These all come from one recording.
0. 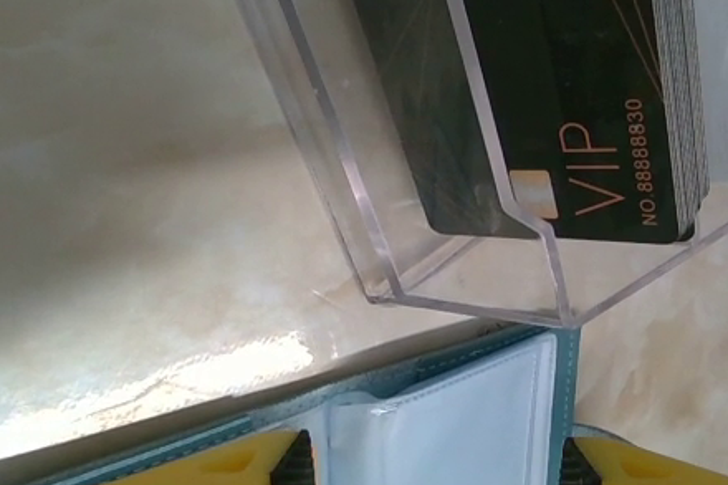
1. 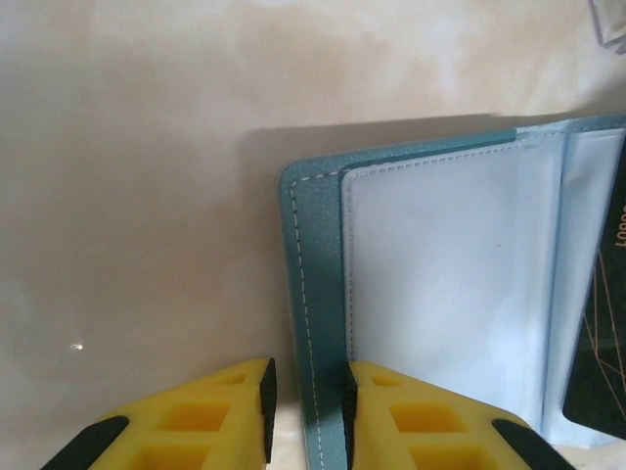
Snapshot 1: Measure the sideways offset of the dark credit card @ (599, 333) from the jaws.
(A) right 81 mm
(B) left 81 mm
(A) right 81 mm
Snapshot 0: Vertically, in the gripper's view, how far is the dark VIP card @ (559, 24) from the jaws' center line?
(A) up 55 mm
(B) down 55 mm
(A) up 55 mm
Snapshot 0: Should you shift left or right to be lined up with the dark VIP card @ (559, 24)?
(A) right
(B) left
(A) right
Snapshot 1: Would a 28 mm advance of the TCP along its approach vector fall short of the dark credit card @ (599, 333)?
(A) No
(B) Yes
(A) No
